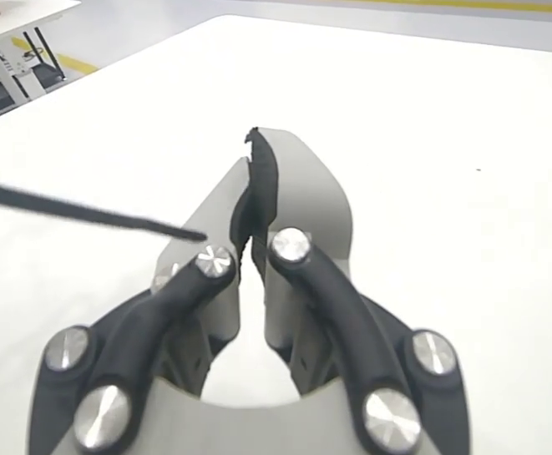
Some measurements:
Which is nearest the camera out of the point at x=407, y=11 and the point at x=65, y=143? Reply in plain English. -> The point at x=65, y=143 is closest.
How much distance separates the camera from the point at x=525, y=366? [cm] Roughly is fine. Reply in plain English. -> Somewhere near 21 centimeters.
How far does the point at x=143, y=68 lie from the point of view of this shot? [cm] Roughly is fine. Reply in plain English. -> Approximately 51 centimeters.
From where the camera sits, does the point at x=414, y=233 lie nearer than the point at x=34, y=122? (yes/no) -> yes
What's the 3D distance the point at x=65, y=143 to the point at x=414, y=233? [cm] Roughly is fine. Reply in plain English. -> roughly 38 centimeters
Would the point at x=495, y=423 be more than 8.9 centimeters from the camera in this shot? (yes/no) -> yes
